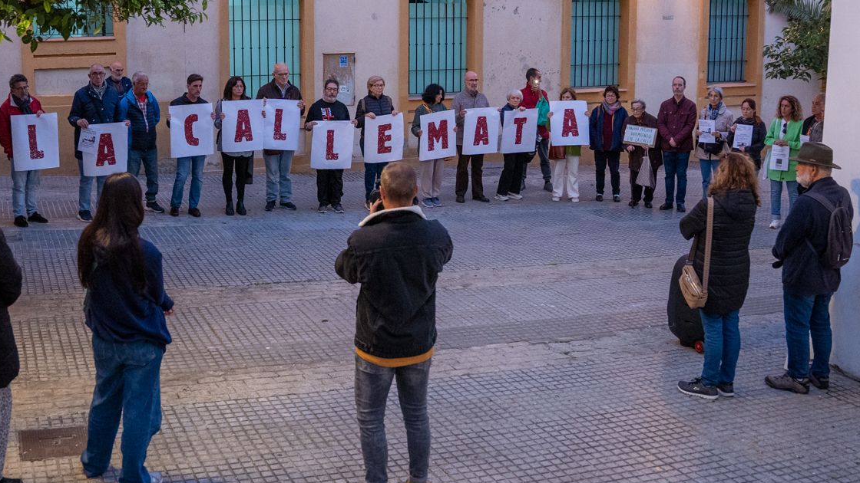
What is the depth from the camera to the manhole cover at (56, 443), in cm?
604.7
